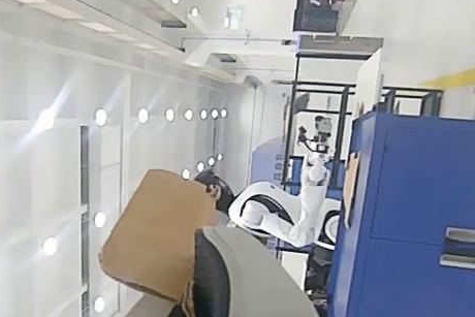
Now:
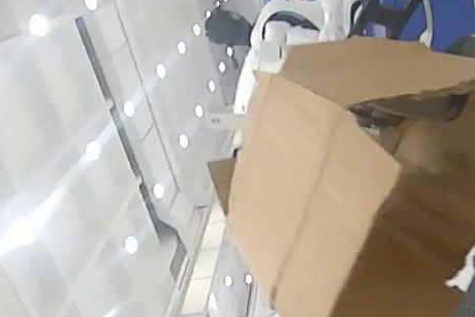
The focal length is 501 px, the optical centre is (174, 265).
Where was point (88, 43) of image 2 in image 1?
[84, 151]
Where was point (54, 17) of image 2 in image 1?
[63, 117]
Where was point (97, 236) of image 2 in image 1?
out of view
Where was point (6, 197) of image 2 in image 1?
out of view
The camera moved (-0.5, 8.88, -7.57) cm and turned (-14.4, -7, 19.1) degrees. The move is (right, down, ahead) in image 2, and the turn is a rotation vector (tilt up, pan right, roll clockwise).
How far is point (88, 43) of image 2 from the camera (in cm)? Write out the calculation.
Same point in image 1: (84, 151)
Lens distortion: small
With the camera's turn undone = (84, 151) rotated by (14.4, 7, -19.1) degrees = (84, 43)
Disparity in x = 84 - 88 = -4 px, too small to triangulate
Depth ~ 646.4 cm
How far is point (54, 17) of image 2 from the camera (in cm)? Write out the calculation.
Same point in image 1: (63, 117)
Lens distortion: too large to triangulate
Depth ~ 609.8 cm
